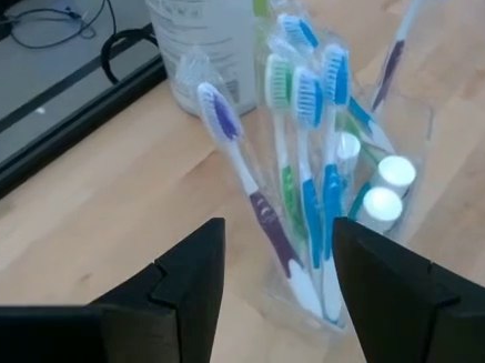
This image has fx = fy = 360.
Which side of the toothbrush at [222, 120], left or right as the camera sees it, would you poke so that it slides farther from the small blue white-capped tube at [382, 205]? right
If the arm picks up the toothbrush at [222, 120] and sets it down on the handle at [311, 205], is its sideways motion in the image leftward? no
